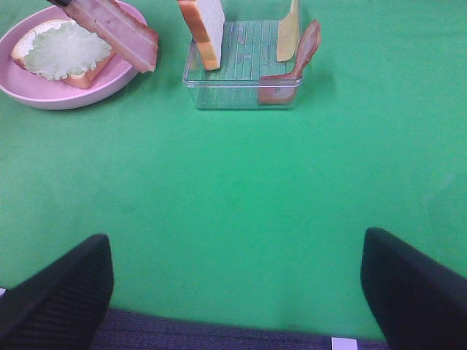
**I want to touch the bread at (203, 14). How should I move, in my own frame (cm)?**
Move the gripper 2.7 centimeters to the left, 8.0 centimeters up and 35.0 centimeters forward.

**Compute the x-y correction (tool frame, no approach) needed to point the gripper at the bacon strip at (133, 40). Measure in cm.**
Move 10.2 centimeters to the left and 5.4 centimeters up.

**Tool tip moves 42 centimeters along its heading. Still short of the bacon strip at (133, 40) afterwards? (yes/no)**
No

